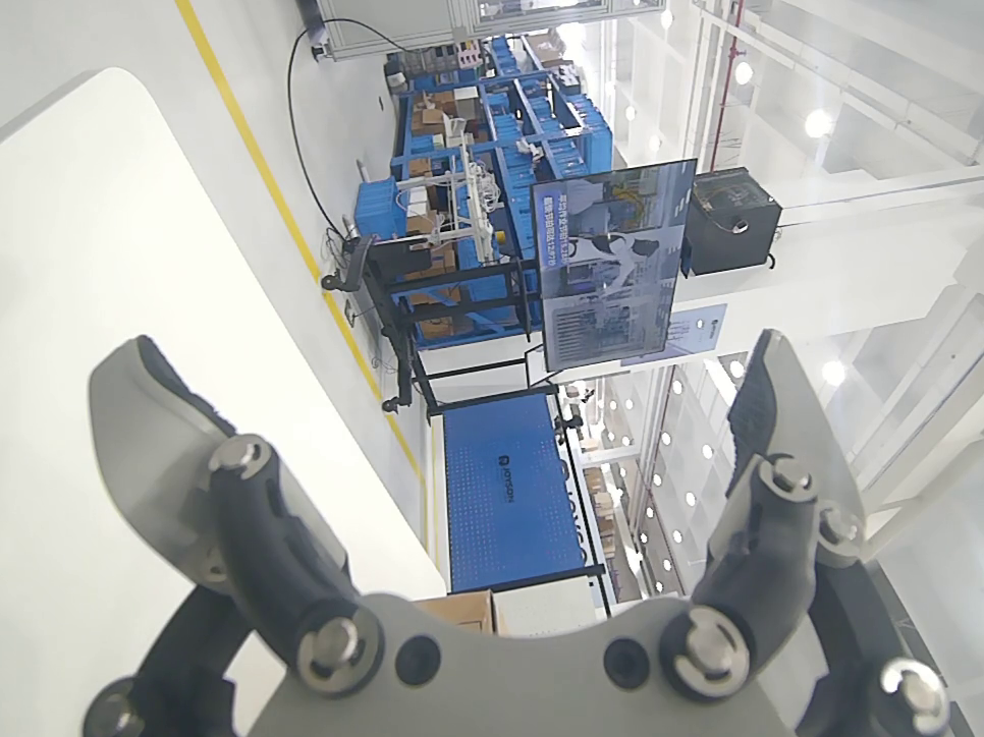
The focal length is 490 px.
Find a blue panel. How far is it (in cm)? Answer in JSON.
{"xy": [513, 485], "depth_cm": 373.8}
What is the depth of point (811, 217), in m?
3.80
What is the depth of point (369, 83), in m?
3.76
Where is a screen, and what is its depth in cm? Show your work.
Pixel: (609, 273)
Edge pixels: (538, 273), (679, 263)
Apparent span = √((679 - 538)² + (273 - 263)²) = 141 px
Real span ≈ 85.9 cm
Depth = focal length · real span / apparent span = 490 · 85.9 / 141 = 298.5 cm
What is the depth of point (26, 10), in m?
0.89
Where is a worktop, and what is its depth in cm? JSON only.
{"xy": [53, 301], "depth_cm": 20.6}
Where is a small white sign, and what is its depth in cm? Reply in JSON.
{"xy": [705, 326], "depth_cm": 395.6}
